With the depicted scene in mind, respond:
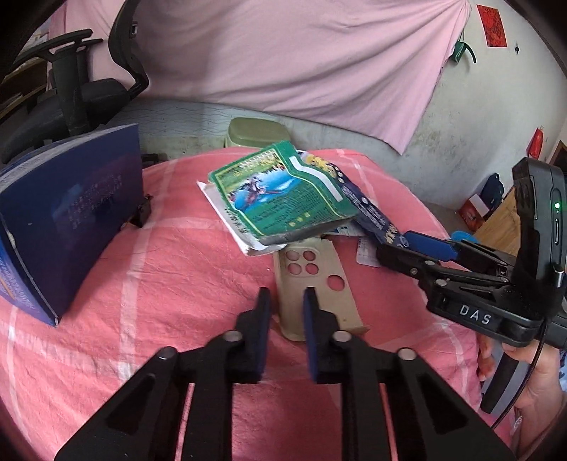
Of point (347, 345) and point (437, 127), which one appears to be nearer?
point (347, 345)

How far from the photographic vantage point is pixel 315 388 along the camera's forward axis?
0.283 feet

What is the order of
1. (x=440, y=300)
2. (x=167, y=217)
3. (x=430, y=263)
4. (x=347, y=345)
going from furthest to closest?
(x=167, y=217)
(x=430, y=263)
(x=440, y=300)
(x=347, y=345)

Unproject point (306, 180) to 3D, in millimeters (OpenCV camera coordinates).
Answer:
(14, -36, 131)

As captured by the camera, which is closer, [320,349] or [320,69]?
[320,349]

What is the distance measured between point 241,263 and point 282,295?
31mm

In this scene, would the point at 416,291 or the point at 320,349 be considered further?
the point at 416,291

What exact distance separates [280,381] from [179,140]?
3.415 feet

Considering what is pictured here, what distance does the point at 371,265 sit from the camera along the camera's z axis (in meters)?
0.157

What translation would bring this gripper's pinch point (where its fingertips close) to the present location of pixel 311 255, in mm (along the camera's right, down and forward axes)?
(19, -24, 18)

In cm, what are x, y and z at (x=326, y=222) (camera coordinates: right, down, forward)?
(2.4, -1.0, 12.0)

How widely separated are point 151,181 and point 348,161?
21.8 cm

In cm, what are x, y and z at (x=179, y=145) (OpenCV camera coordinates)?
(-49.4, -43.7, 86.7)

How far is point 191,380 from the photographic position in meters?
0.061

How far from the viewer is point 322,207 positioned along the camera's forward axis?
0.124 meters

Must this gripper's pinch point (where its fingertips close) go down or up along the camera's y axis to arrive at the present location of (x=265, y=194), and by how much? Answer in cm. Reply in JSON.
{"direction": "up", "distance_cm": 6.0}

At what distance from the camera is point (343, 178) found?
0.595 feet

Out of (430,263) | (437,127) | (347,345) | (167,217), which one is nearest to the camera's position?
(347,345)

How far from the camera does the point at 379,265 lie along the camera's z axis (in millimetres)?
159

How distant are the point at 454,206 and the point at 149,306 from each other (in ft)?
7.180

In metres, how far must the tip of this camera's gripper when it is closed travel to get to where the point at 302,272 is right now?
0.019

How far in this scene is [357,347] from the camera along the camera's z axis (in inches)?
2.69

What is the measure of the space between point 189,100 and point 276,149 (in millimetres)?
835

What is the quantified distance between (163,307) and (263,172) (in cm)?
9.6

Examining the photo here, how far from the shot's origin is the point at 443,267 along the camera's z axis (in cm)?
11.2

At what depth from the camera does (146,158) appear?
83.1cm

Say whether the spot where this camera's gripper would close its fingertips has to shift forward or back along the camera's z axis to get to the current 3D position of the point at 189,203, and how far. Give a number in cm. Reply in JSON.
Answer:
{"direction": "forward", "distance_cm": 2.2}
